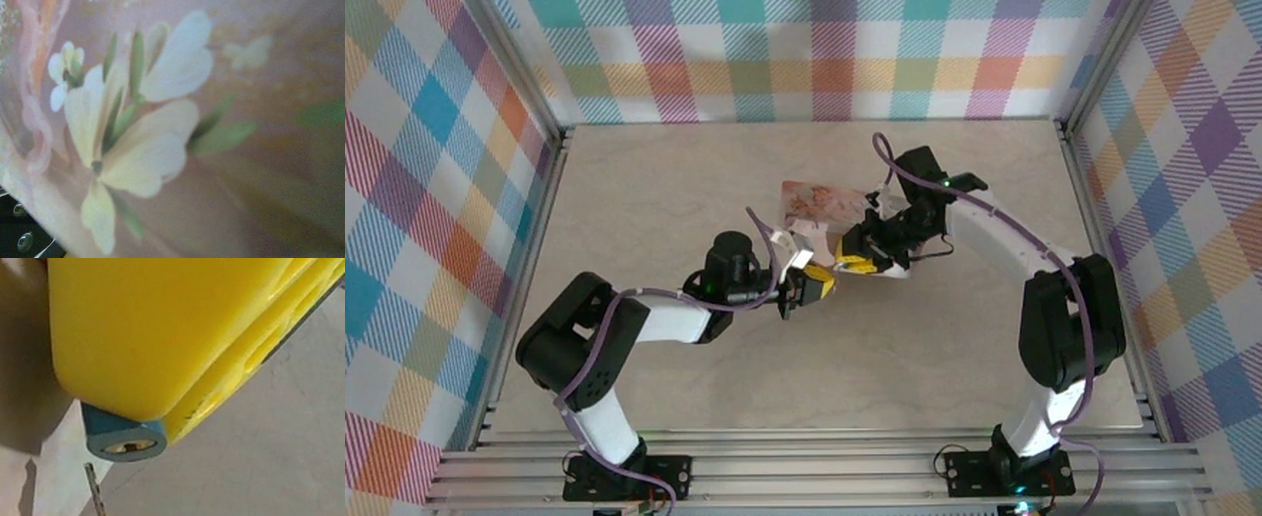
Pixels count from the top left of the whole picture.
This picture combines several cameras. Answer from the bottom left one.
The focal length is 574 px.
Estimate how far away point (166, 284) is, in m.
0.069
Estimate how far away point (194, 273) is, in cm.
6.7
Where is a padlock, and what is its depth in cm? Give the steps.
Location: (124, 435)
Edges: (85, 429), (165, 447)
Span in the image = √((165 - 85)² + (447 - 429)²) = 82 px
Actual span ≈ 1.2 cm
Depth = focal length × actual span / span in the image = 574 × 1.2 / 82 = 8.4 cm
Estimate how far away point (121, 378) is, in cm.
7.7
